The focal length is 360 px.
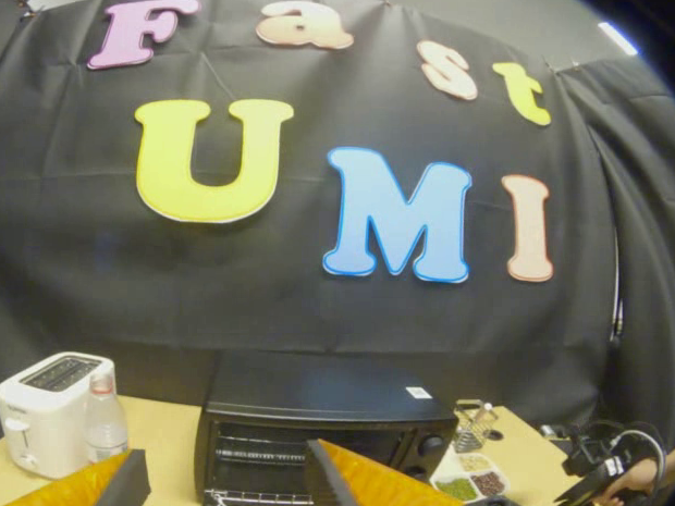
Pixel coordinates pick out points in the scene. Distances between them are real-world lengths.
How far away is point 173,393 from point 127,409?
11.9cm

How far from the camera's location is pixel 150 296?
63.7 centimetres

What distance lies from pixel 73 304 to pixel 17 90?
696 millimetres

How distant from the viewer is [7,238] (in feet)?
1.690

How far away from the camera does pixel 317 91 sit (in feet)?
2.520

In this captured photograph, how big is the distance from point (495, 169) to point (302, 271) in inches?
24.53

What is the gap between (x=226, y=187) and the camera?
2.255 ft

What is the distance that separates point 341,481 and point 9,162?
925 mm

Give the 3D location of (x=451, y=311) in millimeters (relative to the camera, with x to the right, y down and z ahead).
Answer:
(284, 147, 810)

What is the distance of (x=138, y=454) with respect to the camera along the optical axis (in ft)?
0.337

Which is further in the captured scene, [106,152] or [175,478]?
[106,152]

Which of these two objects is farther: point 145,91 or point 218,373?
point 145,91

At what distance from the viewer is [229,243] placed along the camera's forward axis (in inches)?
26.98

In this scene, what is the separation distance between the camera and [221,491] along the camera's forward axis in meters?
0.350

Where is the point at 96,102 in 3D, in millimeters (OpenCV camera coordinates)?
(-524, -444, 620)

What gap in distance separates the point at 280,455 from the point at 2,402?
41.9 centimetres

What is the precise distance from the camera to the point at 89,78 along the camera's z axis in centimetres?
61.9

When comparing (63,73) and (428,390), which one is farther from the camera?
(63,73)

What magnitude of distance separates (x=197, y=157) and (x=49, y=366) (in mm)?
569

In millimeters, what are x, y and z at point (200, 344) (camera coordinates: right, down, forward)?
(-282, 220, 667)

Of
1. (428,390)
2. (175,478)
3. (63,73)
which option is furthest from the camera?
(63,73)

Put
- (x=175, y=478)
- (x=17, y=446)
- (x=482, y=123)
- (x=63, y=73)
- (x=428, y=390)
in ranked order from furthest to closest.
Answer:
1. (x=482, y=123)
2. (x=63, y=73)
3. (x=428, y=390)
4. (x=175, y=478)
5. (x=17, y=446)

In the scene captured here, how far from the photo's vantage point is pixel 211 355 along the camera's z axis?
2.210 feet
